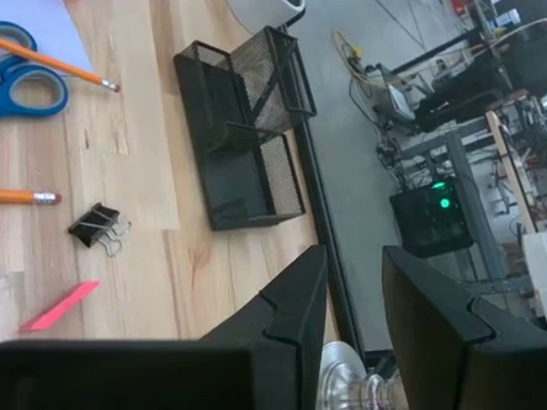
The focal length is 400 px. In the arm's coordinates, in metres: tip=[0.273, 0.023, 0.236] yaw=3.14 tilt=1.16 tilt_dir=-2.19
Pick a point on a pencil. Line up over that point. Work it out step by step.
Pencil: pixel (37, 58)
Going straight down, the gripper lands at: (0, 334)
Error right in the image ≈ -0.042 m, ignoring height (the point only appears right of the landing spot because of the viewpoint)
Error up in the image ≈ 0.194 m
Image right, in the arm's axes = (cos(yaw), sin(yaw)) = (cos(3.14), sin(3.14)) = (-1.000, 0.002)
Image up, in the arm's axes = (-sin(yaw), cos(yaw)) = (-0.002, -1.000)
Move = error right * image right + error up * image up = -0.042 * (-1.000, 0.002) + 0.194 * (-0.002, -1.000) = (0.042, -0.194) m
Target = tip + move = (0.273, 0.023) + (0.042, -0.194) = (0.315, -0.171) m
Distance to move = sqrt(0.042^2 + (-0.194)^2) = 0.198 m
Lined up already (within 0.02 m)? 0.198 >= 0.02, so no
